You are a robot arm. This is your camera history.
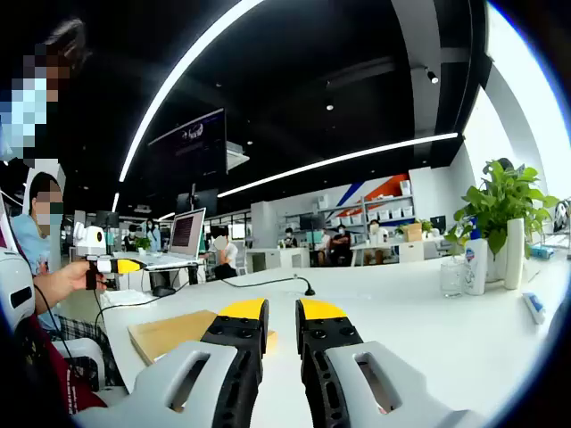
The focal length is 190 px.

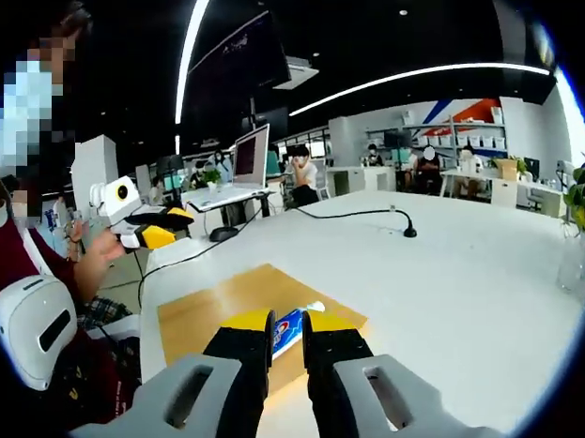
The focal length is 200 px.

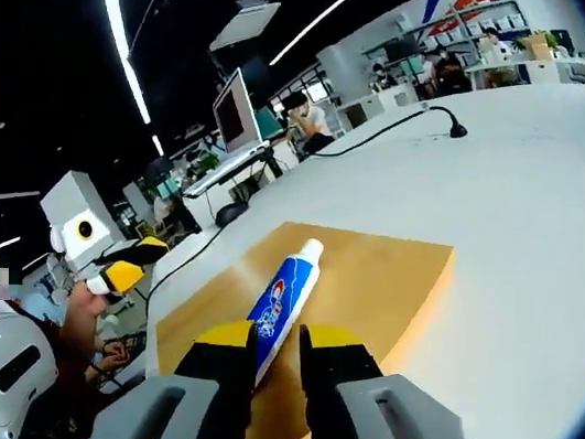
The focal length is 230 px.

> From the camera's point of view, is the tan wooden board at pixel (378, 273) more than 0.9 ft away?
No
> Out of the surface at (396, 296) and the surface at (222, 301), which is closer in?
Comparing the surface at (396, 296) and the surface at (222, 301), the smaller distance from the camera belongs to the surface at (396, 296).
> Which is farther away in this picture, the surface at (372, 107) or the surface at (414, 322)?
From the camera's viewpoint, the farther of the surface at (372, 107) and the surface at (414, 322) is the surface at (372, 107).
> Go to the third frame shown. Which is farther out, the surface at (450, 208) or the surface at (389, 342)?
Given the surface at (450, 208) and the surface at (389, 342), the farther one from the lens is the surface at (450, 208).
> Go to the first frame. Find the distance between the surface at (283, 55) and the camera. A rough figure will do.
The surface at (283, 55) is at a depth of 6 ft.
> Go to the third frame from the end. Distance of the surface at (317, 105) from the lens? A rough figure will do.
The scene depth at the surface at (317, 105) is 9 ft.
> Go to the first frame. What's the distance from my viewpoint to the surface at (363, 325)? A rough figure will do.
The scene depth at the surface at (363, 325) is 1 ft.
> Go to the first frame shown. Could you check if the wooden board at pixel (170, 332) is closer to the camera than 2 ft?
Yes
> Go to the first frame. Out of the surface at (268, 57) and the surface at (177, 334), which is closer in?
From the camera's viewpoint, the closer of the surface at (268, 57) and the surface at (177, 334) is the surface at (177, 334).
